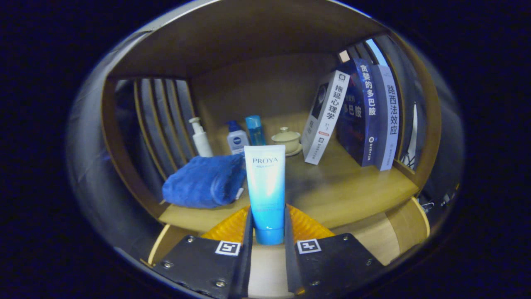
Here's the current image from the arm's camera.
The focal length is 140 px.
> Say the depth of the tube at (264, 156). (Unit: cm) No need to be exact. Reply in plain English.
The tube at (264, 156) is at a depth of 11 cm.
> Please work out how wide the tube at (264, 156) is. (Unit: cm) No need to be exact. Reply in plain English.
The span of the tube at (264, 156) from edge to edge is 3 cm.
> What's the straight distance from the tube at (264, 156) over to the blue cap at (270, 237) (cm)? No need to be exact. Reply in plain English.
A straight line from the tube at (264, 156) to the blue cap at (270, 237) would be 9 cm long.
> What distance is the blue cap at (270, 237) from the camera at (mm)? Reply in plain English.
The z-distance from the camera to the blue cap at (270, 237) is 105 mm.
